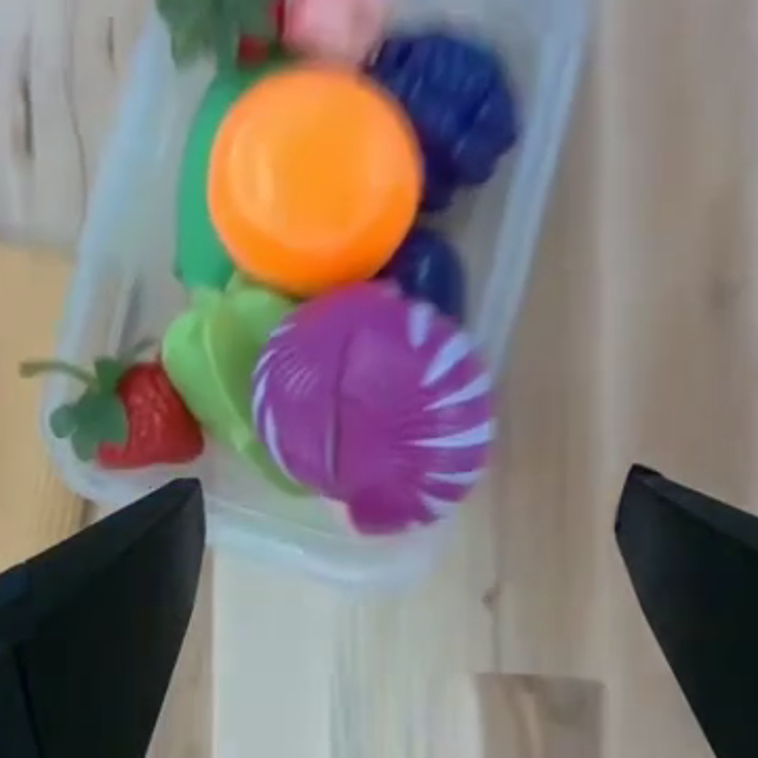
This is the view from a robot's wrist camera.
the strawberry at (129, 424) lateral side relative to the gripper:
left
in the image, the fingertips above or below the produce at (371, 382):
below
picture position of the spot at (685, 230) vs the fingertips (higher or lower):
higher
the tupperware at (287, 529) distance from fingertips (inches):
5.2
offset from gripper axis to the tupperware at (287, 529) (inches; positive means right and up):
[-1.2, -2.8]
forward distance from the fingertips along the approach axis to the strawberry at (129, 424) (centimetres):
7.5
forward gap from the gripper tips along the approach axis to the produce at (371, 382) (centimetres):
3.5
